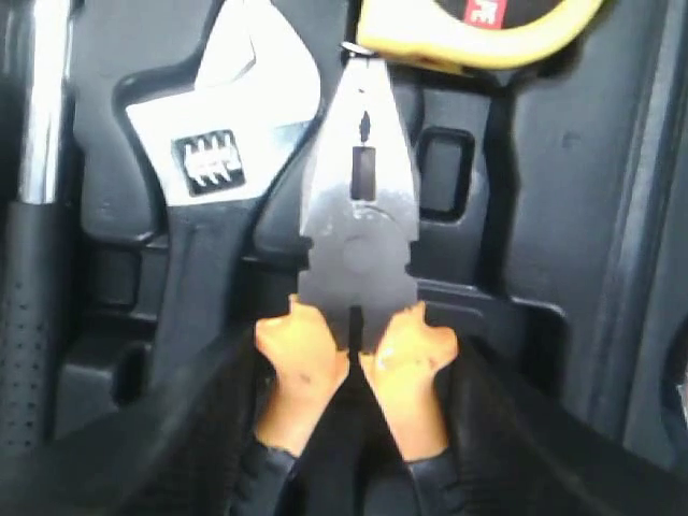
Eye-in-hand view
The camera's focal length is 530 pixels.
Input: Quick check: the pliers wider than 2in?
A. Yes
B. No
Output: B
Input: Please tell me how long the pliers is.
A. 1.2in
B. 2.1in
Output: B
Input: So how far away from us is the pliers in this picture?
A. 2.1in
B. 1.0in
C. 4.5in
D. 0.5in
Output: C
